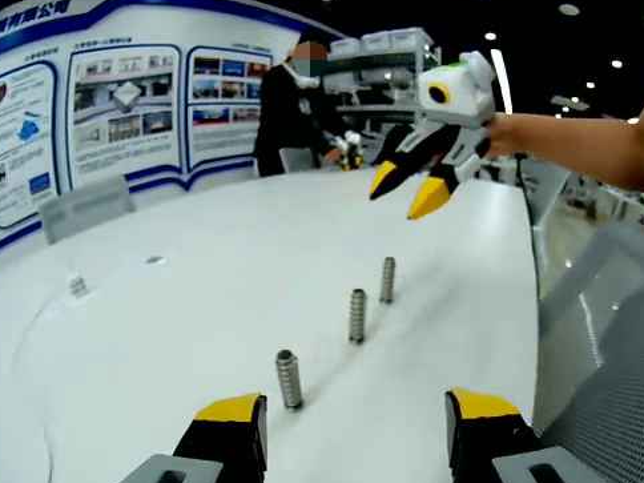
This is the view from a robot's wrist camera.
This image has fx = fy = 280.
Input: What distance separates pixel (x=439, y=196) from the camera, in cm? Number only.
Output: 25.6
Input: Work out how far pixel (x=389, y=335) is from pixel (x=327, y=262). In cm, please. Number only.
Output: 19.1
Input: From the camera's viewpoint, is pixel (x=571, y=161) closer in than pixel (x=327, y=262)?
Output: Yes.
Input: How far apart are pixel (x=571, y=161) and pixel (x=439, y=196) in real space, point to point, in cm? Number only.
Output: 19.4
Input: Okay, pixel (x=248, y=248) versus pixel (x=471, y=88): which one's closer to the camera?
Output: pixel (x=471, y=88)
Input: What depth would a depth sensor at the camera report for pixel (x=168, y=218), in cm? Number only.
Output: 75.6
